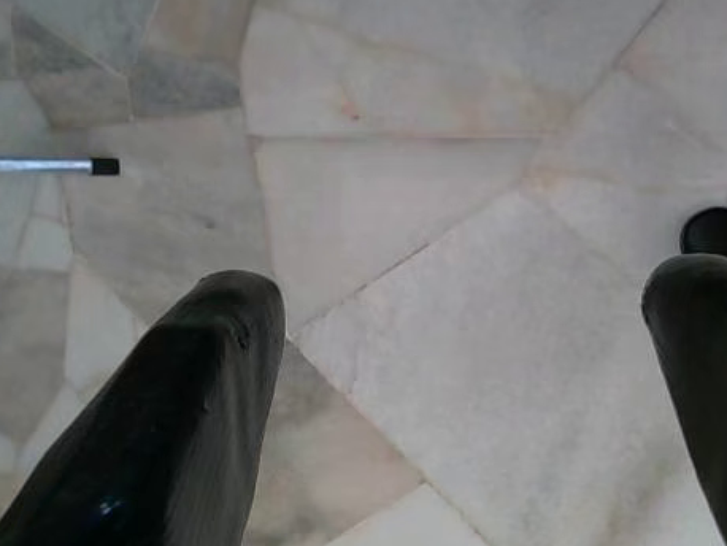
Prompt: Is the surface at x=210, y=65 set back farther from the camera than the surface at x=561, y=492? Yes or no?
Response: yes

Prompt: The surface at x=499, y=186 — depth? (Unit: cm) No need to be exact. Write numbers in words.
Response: sixty-four centimetres

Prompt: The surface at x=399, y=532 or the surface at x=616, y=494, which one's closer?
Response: the surface at x=616, y=494

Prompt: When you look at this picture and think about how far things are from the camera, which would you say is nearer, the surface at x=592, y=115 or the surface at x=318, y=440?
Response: the surface at x=592, y=115

